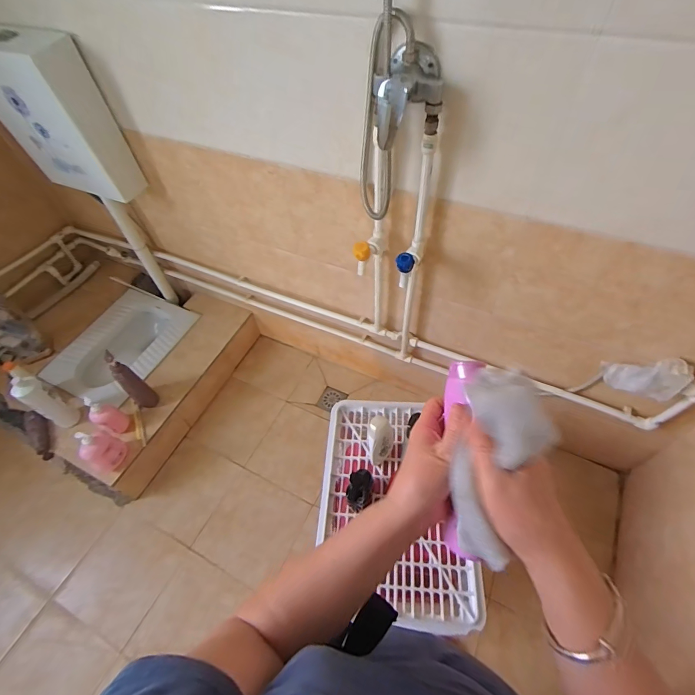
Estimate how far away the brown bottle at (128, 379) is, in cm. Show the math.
Edge pixels: (104, 355), (158, 404)
Real size ≈ 25.5 cm
Apparent size = √((158 − 104)² + (404 − 355)²) = 73 px
Focal length ≈ 380 px
Depth = focal length × real size ÷ apparent size = 380 × 25.5 ÷ 73 = 132.7 cm
